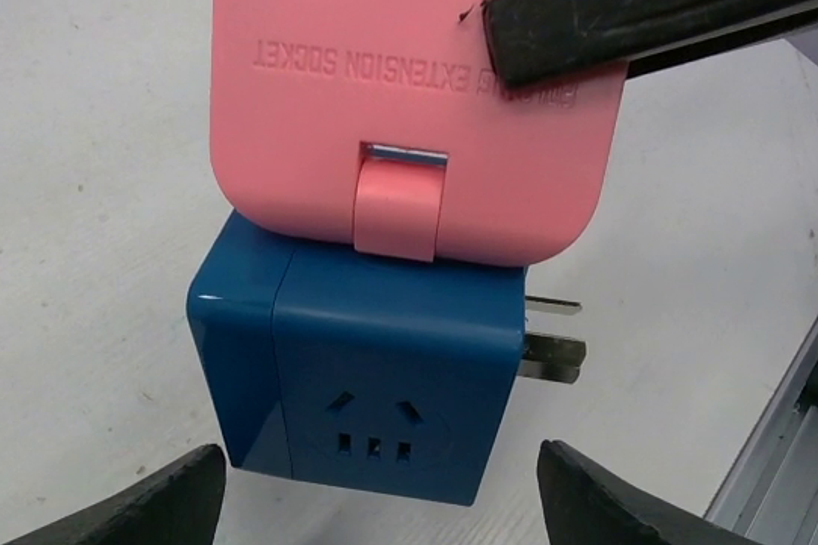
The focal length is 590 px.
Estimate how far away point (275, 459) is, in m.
0.128
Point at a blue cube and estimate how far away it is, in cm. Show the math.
Position in the image: (378, 375)
Opposite edges: (192, 332), (509, 394)
Size in the image = √((509 - 192)² + (394 - 332)²) = 323 px
True size ≈ 5.6 cm
Depth = focal length · true size / size in the image = 590 · 5.6 / 323 = 10.2 cm
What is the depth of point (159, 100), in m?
0.294
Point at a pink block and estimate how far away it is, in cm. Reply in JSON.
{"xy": [406, 112], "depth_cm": 9.0}
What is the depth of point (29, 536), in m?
0.090
